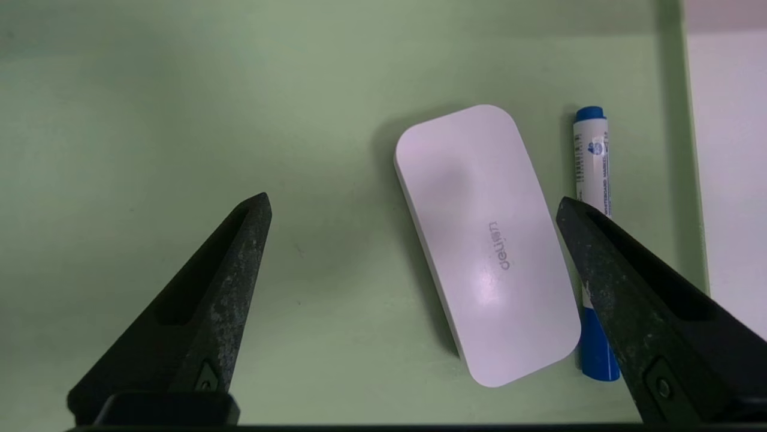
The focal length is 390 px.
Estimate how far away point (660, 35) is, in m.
0.22
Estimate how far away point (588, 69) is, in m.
0.22
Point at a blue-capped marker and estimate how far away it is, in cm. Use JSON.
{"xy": [590, 180], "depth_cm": 20.2}
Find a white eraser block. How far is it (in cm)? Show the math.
Location: (485, 240)
Opposite edges: (446, 114), (534, 371)
Size in pixels = sqrt((534 - 446)^2 + (371 - 114)^2) = 272 px
True size ≈ 13.1 cm
Depth = focal length * true size / size in pixels = 390 * 13.1 / 272 = 18.8 cm
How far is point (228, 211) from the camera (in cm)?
19.2
